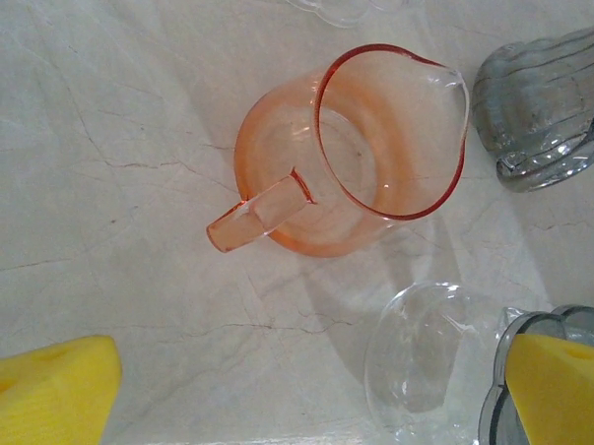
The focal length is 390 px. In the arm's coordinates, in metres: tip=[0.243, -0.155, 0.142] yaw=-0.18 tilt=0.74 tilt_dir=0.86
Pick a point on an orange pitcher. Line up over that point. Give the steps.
Orange pitcher: pixel (356, 149)
Going straight down, the gripper lands at: (212, 313)
Error right in the picture ~ 0.089 m
Error up in the picture ~ 0.099 m
Picture right, in the arm's axes = (cos(yaw), sin(yaw)) = (cos(-0.18), sin(-0.18)) = (0.984, -0.179)
Picture up, in the arm's axes = (-sin(yaw), cos(yaw)) = (0.179, 0.984)
Move = error right * picture right + error up * picture up = 0.089 * (0.984, -0.179) + 0.099 * (0.179, 0.984) = (0.105, 0.081) m
Target = tip + move = (0.243, -0.155) + (0.105, 0.081) = (0.348, -0.074) m
Length of the move = sqrt(0.105**2 + 0.081**2) = 0.133 m
Lined up to begin with (within 0.02 m)? 0.133 >= 0.02, so no
